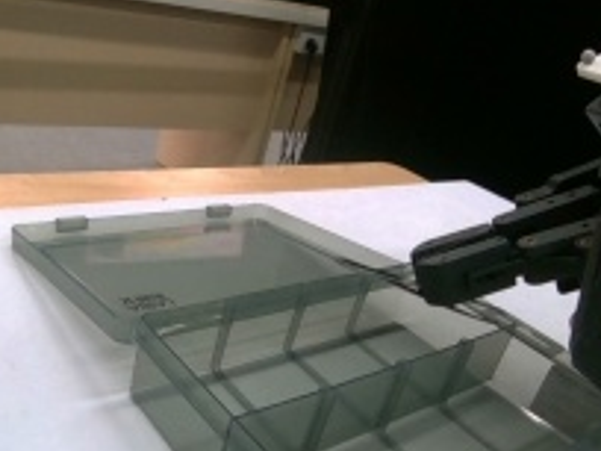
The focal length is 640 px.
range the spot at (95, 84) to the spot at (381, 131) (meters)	0.7
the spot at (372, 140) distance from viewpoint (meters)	1.6
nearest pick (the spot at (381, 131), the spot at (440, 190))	spot at (440, 190)
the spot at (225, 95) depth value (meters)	1.9
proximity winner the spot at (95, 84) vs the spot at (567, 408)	spot at (567, 408)
